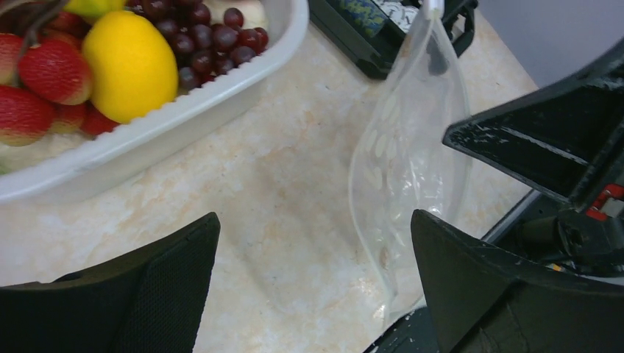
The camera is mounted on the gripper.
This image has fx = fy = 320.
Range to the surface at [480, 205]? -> 47.1cm
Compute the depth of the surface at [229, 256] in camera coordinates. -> 35.6cm
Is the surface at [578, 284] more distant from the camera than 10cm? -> no
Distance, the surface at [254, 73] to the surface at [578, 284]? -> 24.7cm
